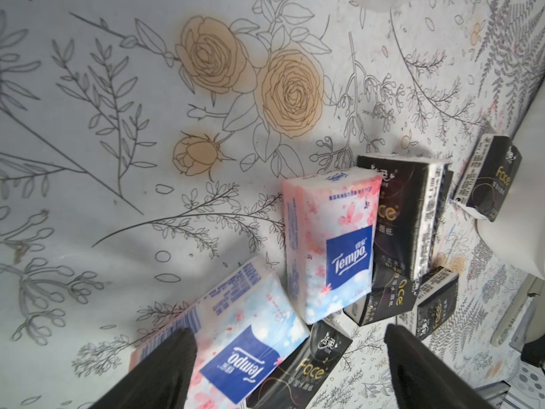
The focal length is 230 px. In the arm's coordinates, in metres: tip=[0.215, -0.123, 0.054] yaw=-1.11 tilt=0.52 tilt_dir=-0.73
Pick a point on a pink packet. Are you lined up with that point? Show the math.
Pink packet: pixel (248, 339)
Spot straight below the gripper: (266, 306)
Offset right in the image ≈ -0.011 m
Offset up in the image ≈ -0.013 m
Image right, in the arm's axes = (cos(yaw), sin(yaw)) = (cos(-1.11), sin(-1.11)) = (0.445, -0.896)
Image up, in the arm's axes = (-sin(yaw), cos(yaw)) = (0.896, 0.445)
Move = offset right · image right + offset up · image up = -0.011 · (0.445, -0.896) + (-0.013) · (0.896, 0.445) = (-0.017, 0.004) m
Goal = tip + move = (0.215, -0.123) + (-0.017, 0.004) = (0.198, -0.119) m
Distance to move = √((-0.017)² + 0.004²) = 0.017 m
Lined up (within 0.02 m)? 0.017 < 0.02, so yes
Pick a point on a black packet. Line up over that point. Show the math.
Black packet: pixel (308, 368)
Spot straight below the gripper: (266, 306)
Offset right in the image ≈ 0.030 m
Offset up in the image ≈ -0.057 m
Image right, in the arm's axes = (cos(yaw), sin(yaw)) = (cos(-1.11), sin(-1.11)) = (0.445, -0.896)
Image up, in the arm's axes = (-sin(yaw), cos(yaw)) = (0.896, 0.445)
Move = offset right · image right + offset up · image up = 0.030 · (0.445, -0.896) + (-0.057) · (0.896, 0.445) = (-0.038, -0.052) m
Goal = tip + move = (0.215, -0.123) + (-0.038, -0.052) = (0.177, -0.175) m
Distance to move = √((-0.038)² + (-0.052)²) = 0.064 m
Already lined up (within 0.02 m)? 0.064 ≥ 0.02, so no
